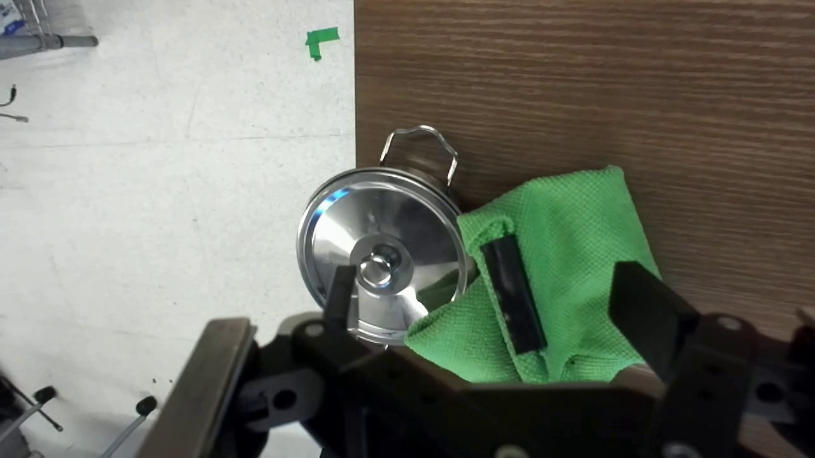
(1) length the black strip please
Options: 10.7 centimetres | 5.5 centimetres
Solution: 5.5 centimetres
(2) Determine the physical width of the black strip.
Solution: 1.6 centimetres
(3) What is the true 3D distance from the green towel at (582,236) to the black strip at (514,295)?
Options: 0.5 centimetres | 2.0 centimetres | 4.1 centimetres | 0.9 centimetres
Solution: 4.1 centimetres
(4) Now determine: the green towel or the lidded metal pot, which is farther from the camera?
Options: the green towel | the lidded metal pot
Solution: the lidded metal pot
